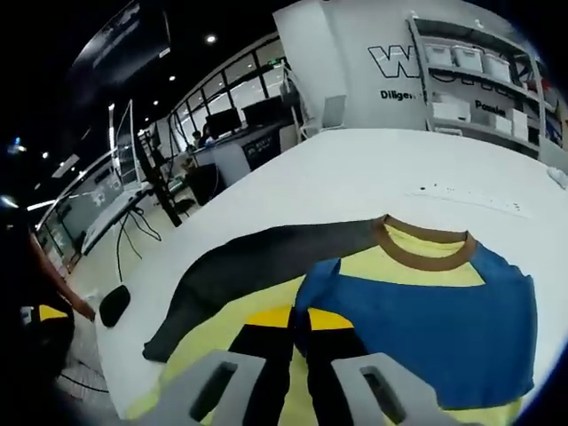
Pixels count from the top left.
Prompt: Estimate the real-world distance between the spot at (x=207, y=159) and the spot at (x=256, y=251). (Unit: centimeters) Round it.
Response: Roughly 238 cm.

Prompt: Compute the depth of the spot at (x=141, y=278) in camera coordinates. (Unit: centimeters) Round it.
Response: Roughly 27 cm.

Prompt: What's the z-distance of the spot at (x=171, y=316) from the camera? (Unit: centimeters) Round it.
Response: The depth is 18 cm.

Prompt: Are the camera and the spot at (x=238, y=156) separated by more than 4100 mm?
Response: no

